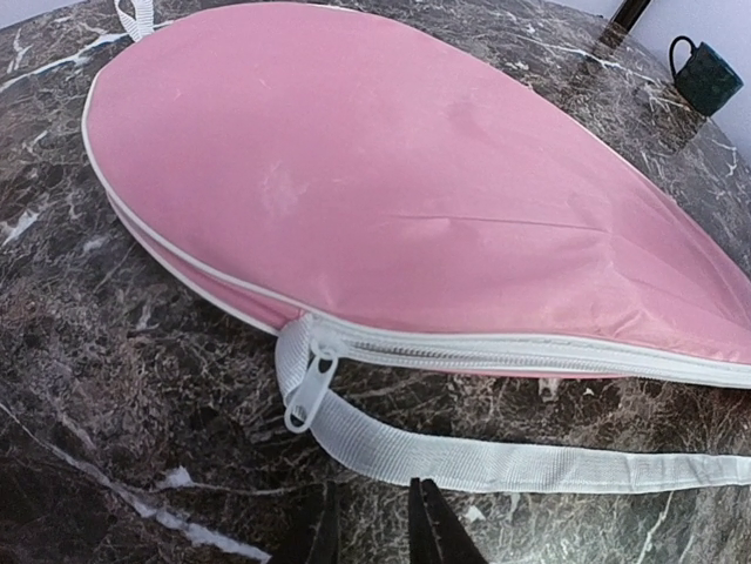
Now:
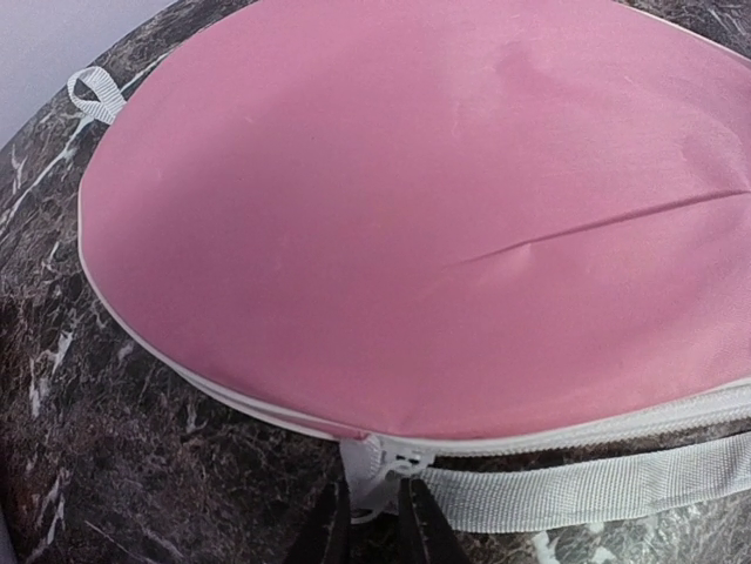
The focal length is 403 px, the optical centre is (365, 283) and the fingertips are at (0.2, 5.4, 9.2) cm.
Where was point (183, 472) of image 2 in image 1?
[121, 365]
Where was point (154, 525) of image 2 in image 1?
[72, 412]
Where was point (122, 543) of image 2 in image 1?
[29, 426]
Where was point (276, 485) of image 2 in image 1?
[211, 393]
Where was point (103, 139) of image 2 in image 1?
[121, 55]
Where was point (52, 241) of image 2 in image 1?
[40, 128]
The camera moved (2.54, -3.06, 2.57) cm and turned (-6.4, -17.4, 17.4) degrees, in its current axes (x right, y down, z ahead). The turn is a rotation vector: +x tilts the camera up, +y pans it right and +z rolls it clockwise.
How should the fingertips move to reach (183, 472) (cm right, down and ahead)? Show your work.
Match in image 1: (121, 365)
Lens distortion: too large to triangulate
Depth by eye ≈ 11.3 cm
Right of the camera ≈ -6.0 cm
Down from the camera ≈ 6.2 cm
Offset = (right, down, depth) - fingertips = (-6.0, 6.2, 11.3) - (0.2, 5.4, 9.2) = (-6.2, 0.8, 2.1) cm
Between the fingers? no
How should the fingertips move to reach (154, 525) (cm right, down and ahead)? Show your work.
Match in image 1: (72, 412)
Lens distortion: too large to triangulate
Depth by eye ≈ 10.7 cm
Right of the camera ≈ -7.2 cm
Down from the camera ≈ 8.2 cm
Offset = (right, down, depth) - fingertips = (-7.2, 8.2, 10.7) - (0.2, 5.4, 9.2) = (-7.4, 2.8, 1.5) cm
Between the fingers? no
